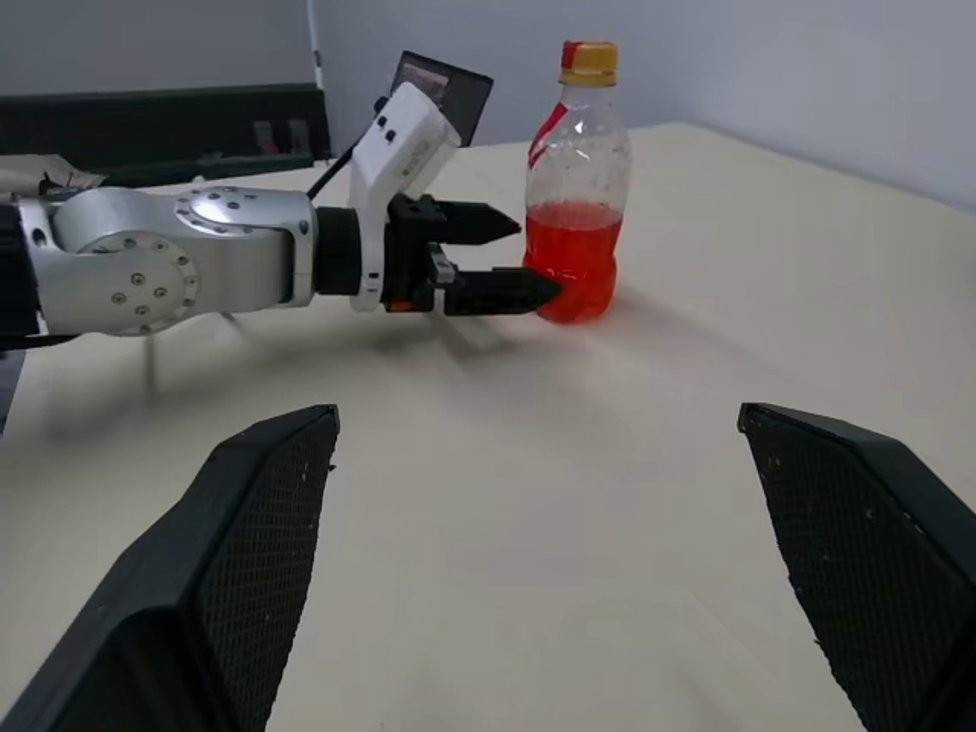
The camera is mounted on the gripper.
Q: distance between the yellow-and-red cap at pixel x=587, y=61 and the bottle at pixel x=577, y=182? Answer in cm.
approximately 6 centimeters
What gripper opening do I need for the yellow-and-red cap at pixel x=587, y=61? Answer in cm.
approximately 3 centimeters
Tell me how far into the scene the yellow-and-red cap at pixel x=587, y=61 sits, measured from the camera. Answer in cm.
approximately 31 centimeters
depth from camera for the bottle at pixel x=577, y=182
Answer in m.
approximately 0.33 meters
